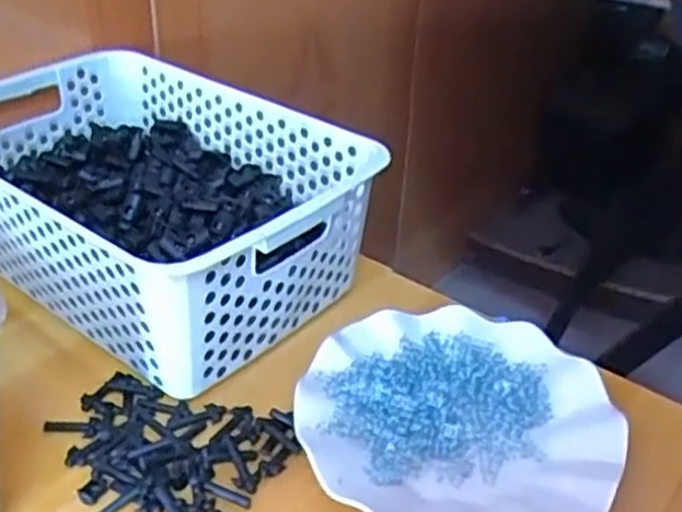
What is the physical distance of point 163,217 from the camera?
56.5 cm

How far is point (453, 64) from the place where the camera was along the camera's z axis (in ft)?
4.62

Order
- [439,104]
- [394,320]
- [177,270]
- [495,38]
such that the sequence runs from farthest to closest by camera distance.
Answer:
[439,104] → [495,38] → [394,320] → [177,270]

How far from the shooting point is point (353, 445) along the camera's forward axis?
1.491 feet

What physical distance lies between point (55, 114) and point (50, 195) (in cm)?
9.7

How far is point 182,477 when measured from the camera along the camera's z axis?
1.460ft

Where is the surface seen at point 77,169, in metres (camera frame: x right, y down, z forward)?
(-0.211, -0.070, 0.636)

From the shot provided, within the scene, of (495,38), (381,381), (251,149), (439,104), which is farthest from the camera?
(439,104)

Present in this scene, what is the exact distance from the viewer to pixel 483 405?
1.611 ft

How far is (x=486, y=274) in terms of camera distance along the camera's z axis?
4.930ft

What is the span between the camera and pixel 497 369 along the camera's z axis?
508 millimetres

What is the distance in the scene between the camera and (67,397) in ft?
1.61

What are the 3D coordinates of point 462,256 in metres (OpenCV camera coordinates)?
(0.224, 0.001, 1.486)

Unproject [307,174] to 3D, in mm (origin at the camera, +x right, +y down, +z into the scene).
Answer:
(-25, -61, 598)

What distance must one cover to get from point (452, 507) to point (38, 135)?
0.45 m

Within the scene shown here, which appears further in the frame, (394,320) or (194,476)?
(394,320)

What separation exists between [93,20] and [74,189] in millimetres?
154

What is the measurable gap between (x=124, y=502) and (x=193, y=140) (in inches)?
12.50

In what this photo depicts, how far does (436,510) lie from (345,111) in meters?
1.03

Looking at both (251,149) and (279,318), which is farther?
(251,149)

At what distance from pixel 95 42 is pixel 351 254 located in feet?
1.00

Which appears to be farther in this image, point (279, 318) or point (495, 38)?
point (495, 38)

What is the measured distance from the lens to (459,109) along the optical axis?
5.020 ft
